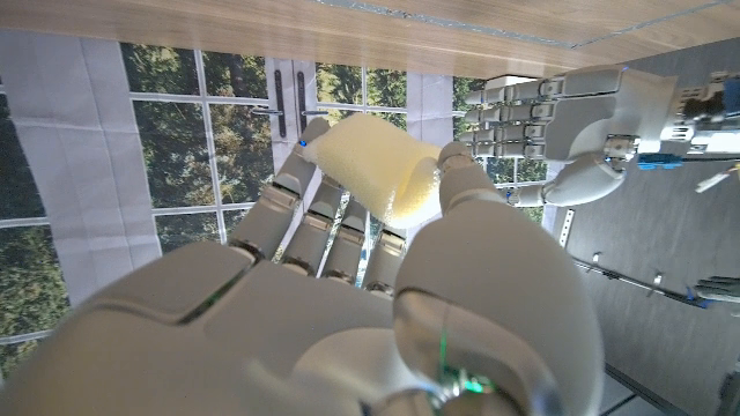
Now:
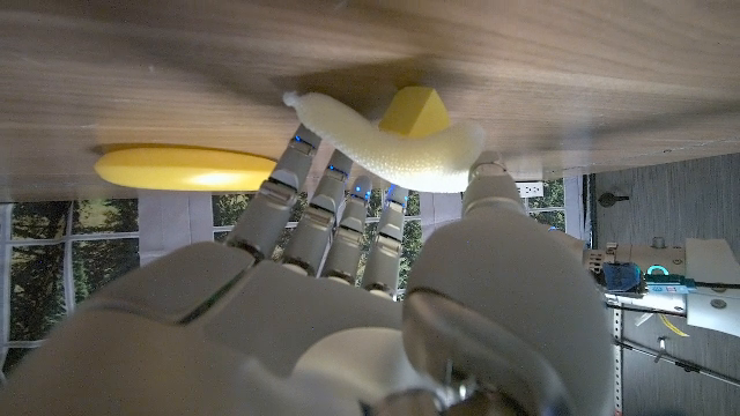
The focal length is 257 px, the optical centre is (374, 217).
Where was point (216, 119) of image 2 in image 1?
out of view
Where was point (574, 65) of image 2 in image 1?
out of view
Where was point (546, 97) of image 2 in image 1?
out of view
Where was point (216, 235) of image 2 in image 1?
[137, 105]
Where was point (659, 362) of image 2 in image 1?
[590, 272]
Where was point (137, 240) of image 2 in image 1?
[3, 99]
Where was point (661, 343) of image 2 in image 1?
[596, 258]
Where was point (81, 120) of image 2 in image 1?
out of view
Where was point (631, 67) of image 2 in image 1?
out of view
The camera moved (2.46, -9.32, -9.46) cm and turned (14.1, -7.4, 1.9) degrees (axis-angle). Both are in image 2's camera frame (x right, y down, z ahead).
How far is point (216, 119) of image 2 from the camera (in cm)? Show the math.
Match in image 1: out of view, so can't triangulate
Depth ≈ 17.5 cm
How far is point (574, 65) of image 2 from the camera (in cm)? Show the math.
Match in image 1: out of view, so can't triangulate
Depth ≈ 13.6 cm
